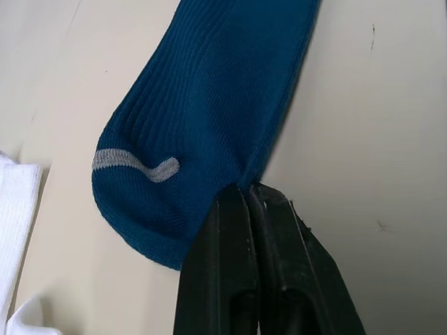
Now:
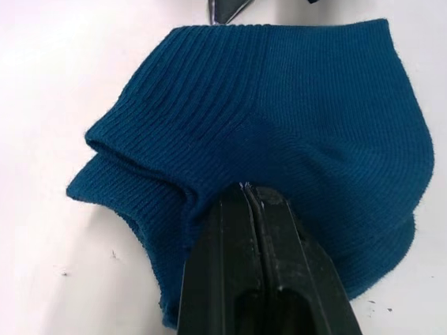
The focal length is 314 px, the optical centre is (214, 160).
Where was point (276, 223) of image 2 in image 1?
on the gripper
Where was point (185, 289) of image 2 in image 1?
on the gripper
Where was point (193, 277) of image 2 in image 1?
on the gripper
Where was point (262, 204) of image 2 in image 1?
on the gripper
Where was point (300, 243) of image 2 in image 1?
on the gripper
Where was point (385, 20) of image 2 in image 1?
out of view
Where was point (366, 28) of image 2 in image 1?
out of view
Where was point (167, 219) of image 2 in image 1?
moved
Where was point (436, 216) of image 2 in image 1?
out of view
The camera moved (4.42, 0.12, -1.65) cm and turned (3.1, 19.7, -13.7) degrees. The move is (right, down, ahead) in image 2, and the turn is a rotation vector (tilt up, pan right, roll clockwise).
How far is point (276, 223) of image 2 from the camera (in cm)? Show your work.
Same point in image 1: it moves with the camera, so can't triangulate
Estimated depth ~ 6.8 cm
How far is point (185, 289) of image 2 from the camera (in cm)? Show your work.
Same point in image 1: it moves with the camera, so can't triangulate
Estimated depth ~ 6.0 cm
